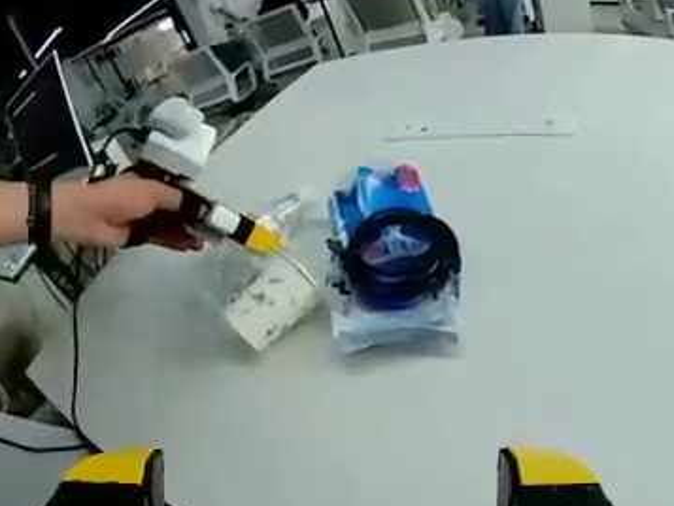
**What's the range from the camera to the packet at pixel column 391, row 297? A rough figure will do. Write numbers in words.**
thirty-four centimetres

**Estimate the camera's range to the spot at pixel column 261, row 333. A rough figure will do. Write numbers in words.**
thirty-five centimetres

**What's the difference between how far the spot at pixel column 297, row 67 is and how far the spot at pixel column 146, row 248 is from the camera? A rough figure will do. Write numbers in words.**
two hundred twenty-five centimetres

